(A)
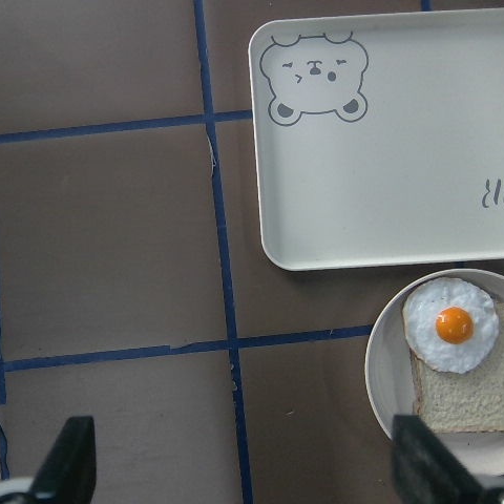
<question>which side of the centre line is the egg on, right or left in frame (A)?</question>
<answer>right</answer>
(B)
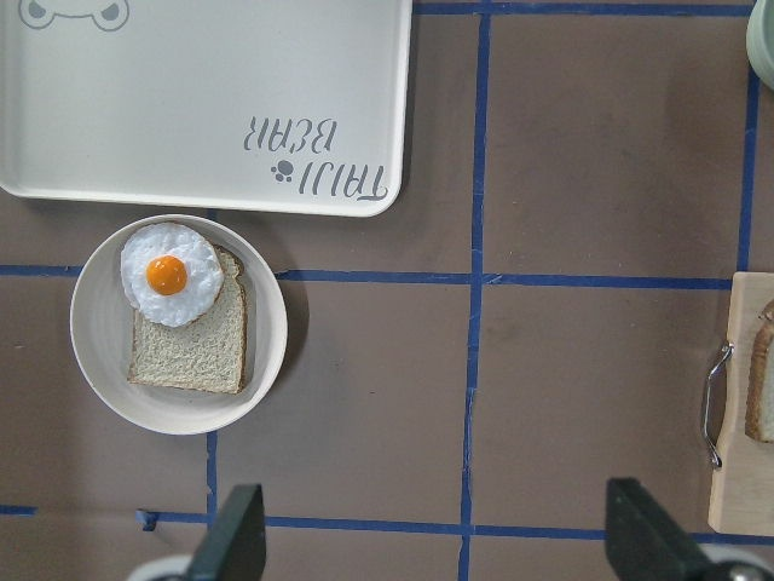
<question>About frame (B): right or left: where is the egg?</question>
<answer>left</answer>
